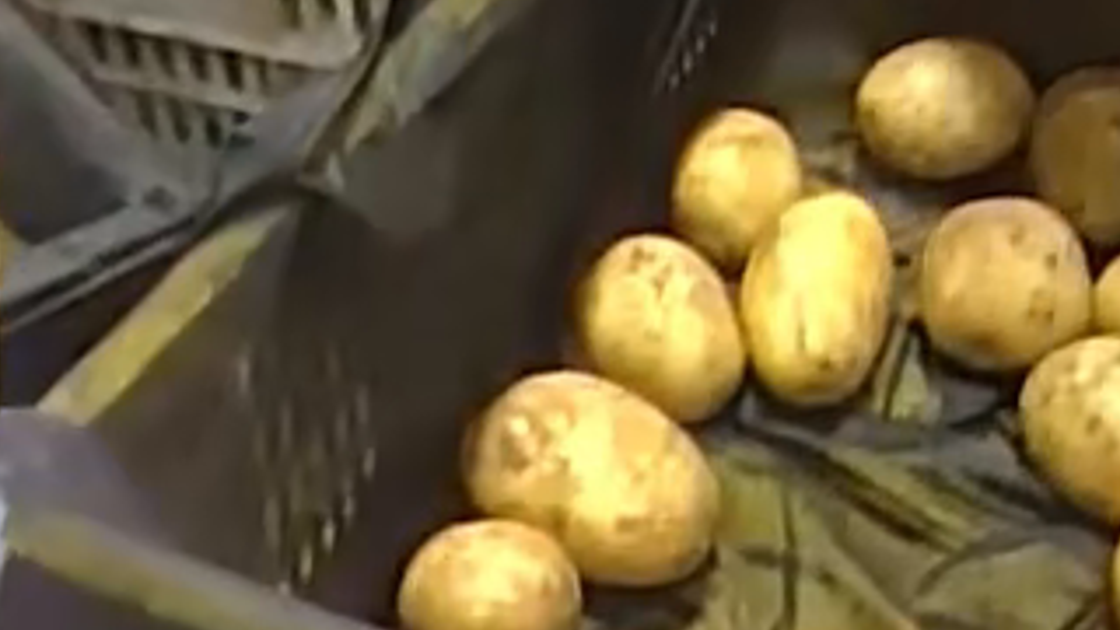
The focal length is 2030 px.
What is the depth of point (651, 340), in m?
0.839
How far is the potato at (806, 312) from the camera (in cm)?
89.2
